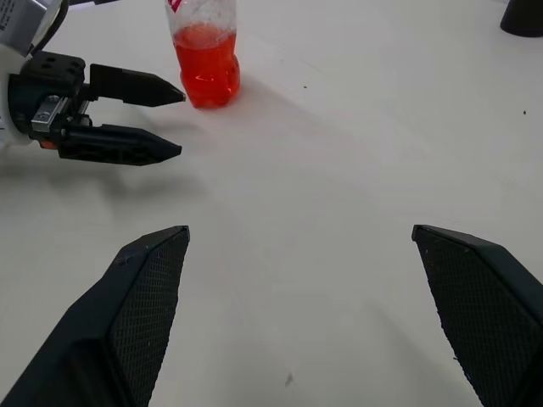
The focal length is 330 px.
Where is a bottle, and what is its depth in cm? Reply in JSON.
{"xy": [202, 25], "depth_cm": 28.7}
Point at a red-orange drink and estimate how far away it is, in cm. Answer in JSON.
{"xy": [204, 47], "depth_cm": 29.9}
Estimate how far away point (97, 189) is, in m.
0.270
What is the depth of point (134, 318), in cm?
6.6
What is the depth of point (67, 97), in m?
0.229
